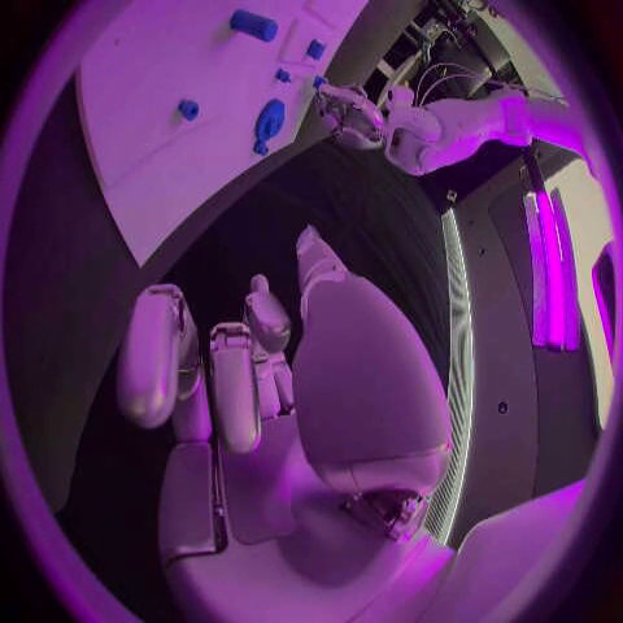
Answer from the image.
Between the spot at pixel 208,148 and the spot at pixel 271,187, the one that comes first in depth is the spot at pixel 208,148.
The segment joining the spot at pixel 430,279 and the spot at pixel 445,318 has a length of 0.325 m.
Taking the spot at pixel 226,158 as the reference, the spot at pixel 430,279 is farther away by 1.038 m.
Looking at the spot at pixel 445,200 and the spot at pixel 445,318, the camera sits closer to the spot at pixel 445,318.
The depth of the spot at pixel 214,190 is 0.220 m.
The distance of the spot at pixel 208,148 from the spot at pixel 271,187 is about 0.282 m.
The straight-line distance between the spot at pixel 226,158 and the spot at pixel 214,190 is 0.044 m.
